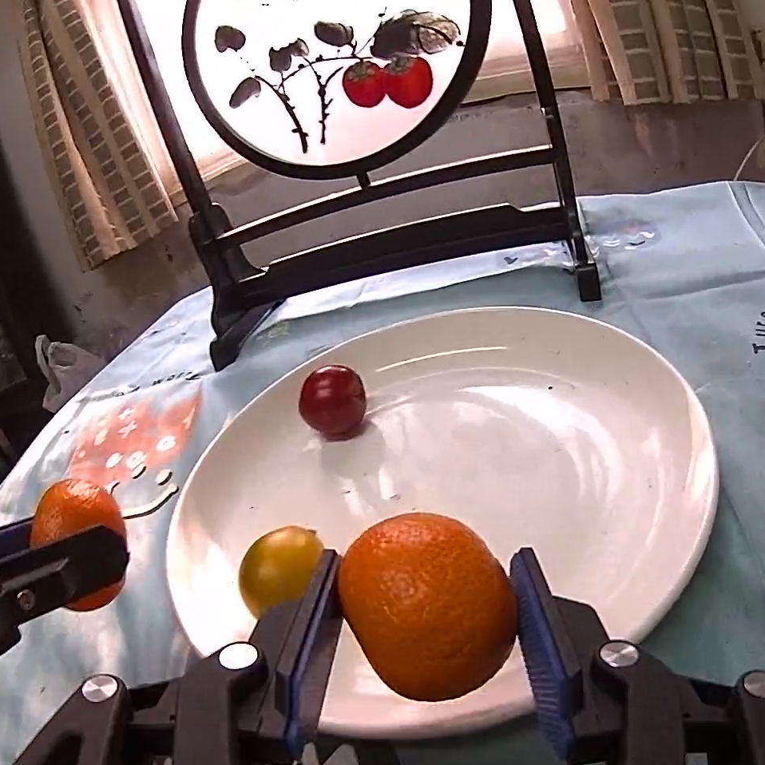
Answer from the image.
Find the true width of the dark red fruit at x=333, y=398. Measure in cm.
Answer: approximately 3.9 centimetres
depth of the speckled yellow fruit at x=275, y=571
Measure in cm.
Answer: approximately 17.4 centimetres
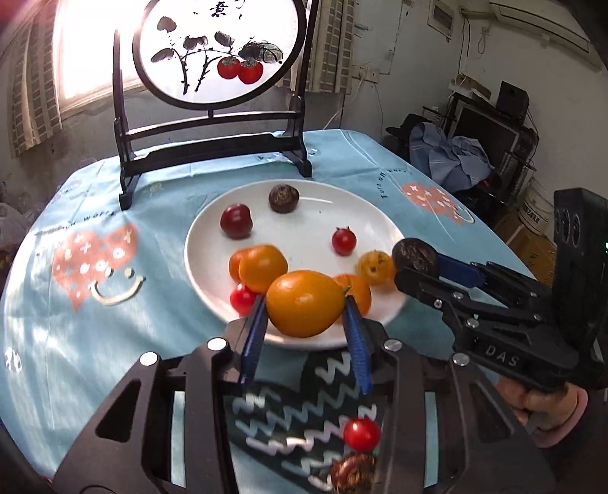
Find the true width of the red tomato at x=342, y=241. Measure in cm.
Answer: approximately 3.0 centimetres
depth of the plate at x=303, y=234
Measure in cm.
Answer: approximately 30.1 centimetres
